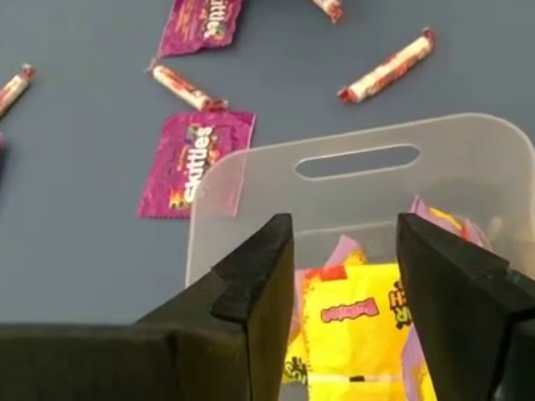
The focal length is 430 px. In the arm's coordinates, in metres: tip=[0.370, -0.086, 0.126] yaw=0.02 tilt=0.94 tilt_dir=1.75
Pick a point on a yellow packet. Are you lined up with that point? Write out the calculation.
Yellow packet: at (357, 319)
Going straight down, the gripper lands at: (372, 318)
Error right in the picture ≈ -0.006 m
Error up in the picture ≈ 0.000 m
Picture right, in the arm's axes = (cos(yaw), sin(yaw)) = (cos(0.02), sin(0.02)) = (1.000, 0.020)
Picture up, in the arm's axes = (-sin(yaw), cos(yaw)) = (-0.020, 1.000)
Move = error right × picture right + error up × picture up = -0.006 × (1.000, 0.020) + 0.000 × (-0.020, 1.000) = (-0.006, 0.000) m
New position = tip + move = (0.370, -0.086) + (-0.006, 0.000) = (0.364, -0.086) m
Length of the move = √((-0.006)² + 0.000²) = 0.006 m
Lined up (within 0.02 m)? 0.006 < 0.02, so yes
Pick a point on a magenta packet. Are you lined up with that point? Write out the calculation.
Magenta packet: at (200, 28)
Going straight down, the gripper lands at: (372, 318)
Error right in the picture ≈ -0.126 m
Error up in the picture ≈ 0.248 m
Picture right, in the arm's axes = (cos(yaw), sin(yaw)) = (cos(0.02), sin(0.02)) = (1.000, 0.020)
Picture up, in the arm's axes = (-sin(yaw), cos(yaw)) = (-0.020, 1.000)
Move = error right × picture right + error up × picture up = -0.126 × (1.000, 0.020) + 0.248 × (-0.020, 1.000) = (-0.131, 0.245) m
New position = tip + move = (0.370, -0.086) + (-0.131, 0.245) = (0.239, 0.159) m
Length of the move = √((-0.131)² + 0.245²) = 0.278 m
Lined up (within 0.02 m)? 0.278 ≥ 0.02, so no
